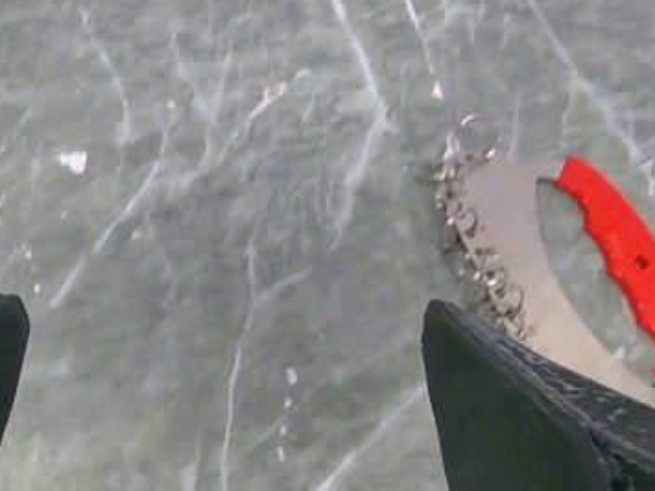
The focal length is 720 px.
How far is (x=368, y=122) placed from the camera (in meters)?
0.352

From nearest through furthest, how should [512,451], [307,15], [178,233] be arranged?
[512,451]
[178,233]
[307,15]

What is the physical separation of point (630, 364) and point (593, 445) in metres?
0.254

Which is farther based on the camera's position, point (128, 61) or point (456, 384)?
point (128, 61)

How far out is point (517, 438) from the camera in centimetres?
11.2

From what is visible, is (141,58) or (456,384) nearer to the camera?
(456,384)

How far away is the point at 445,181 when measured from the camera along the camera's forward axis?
0.346 meters

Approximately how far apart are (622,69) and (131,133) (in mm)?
259

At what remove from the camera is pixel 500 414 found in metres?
0.119

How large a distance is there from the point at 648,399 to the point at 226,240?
0.189m

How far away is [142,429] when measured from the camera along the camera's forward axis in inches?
10.75

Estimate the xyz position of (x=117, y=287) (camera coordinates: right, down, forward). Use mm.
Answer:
(-88, 17, 294)

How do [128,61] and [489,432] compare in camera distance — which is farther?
[128,61]

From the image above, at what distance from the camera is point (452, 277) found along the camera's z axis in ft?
1.067

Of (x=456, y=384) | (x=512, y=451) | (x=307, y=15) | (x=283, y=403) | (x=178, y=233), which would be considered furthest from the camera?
(x=307, y=15)

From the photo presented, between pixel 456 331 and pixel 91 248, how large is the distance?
200 mm

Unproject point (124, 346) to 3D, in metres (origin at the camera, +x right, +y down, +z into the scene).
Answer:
(-0.082, 0.040, 0.285)

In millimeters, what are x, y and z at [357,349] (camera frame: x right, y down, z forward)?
(12, 43, 303)

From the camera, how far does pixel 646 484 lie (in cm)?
7.8

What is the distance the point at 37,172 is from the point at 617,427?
0.276m

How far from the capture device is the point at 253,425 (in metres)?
0.282

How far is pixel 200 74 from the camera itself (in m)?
0.346

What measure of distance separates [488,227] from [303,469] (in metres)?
0.139
